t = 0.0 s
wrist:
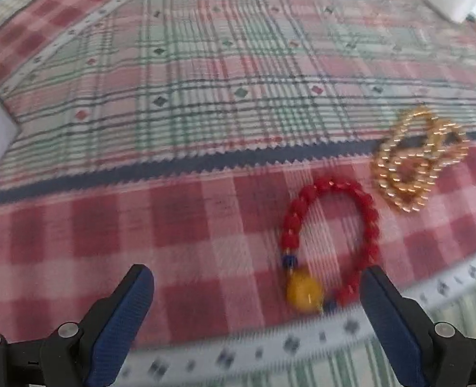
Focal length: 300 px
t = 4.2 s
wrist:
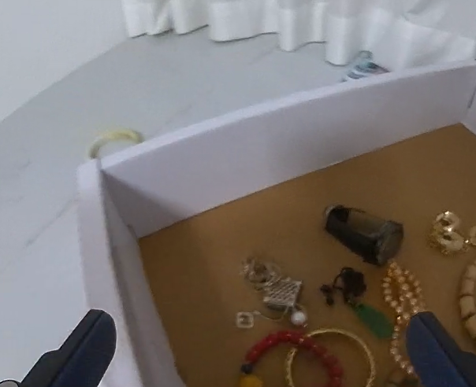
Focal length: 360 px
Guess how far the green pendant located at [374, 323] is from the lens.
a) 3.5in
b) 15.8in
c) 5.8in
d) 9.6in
d)

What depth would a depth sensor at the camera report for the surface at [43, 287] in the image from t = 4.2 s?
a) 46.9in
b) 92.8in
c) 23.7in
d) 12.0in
d)

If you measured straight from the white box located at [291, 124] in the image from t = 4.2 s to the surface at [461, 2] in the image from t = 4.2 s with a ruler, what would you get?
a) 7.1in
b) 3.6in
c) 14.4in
c)

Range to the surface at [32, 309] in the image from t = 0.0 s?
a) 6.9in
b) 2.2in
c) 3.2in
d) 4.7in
d)

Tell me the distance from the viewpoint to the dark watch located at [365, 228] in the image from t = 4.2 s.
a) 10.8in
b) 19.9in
a)

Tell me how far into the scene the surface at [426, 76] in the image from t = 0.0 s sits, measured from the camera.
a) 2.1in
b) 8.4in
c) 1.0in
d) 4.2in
b)

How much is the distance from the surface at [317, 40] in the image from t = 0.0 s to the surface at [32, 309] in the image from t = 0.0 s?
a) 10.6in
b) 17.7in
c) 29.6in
a)

